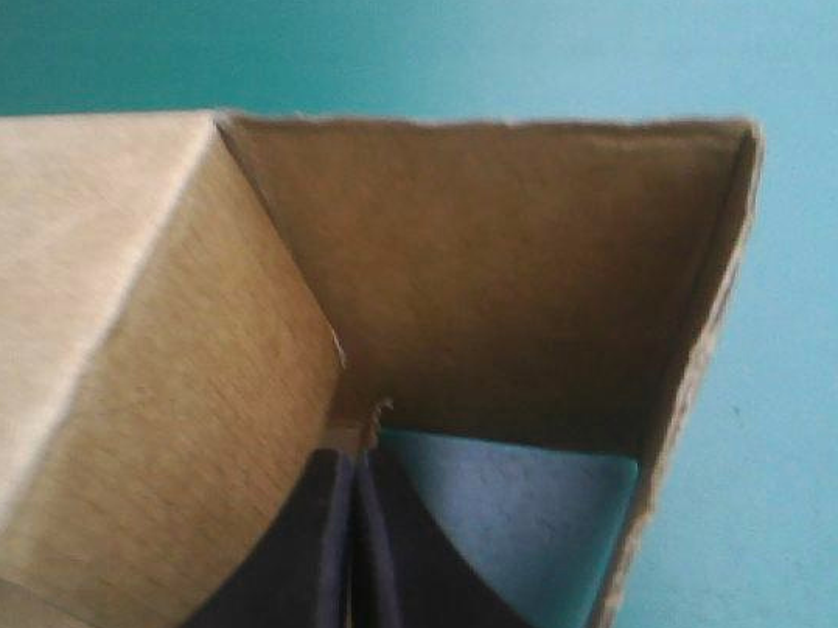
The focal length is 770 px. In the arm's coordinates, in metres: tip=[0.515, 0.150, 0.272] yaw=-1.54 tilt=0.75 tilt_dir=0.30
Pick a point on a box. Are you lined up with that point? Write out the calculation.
Box: at (117, 314)
Spot straight below the gripper: (458, 556)
Offset right in the image ≈ -0.040 m
Offset up in the image ≈ 0.032 m
Image right, in the arm's axes = (cos(yaw), sin(yaw)) = (cos(-1.54), sin(-1.54)) = (0.031, -1.000)
Image up, in the arm's axes = (-sin(yaw), cos(yaw)) = (1.000, 0.031)
Move = offset right * image right + offset up * image up = -0.040 * (0.031, -1.000) + 0.032 * (1.000, 0.031) = (0.031, 0.041) m
New position = tip + move = (0.515, 0.150) + (0.031, 0.041) = (0.546, 0.191) m
Length of the move = sqrt(0.031^2 + 0.041^2) = 0.051 m
Lined up (within 0.02 m)? 0.051 >= 0.02, so no
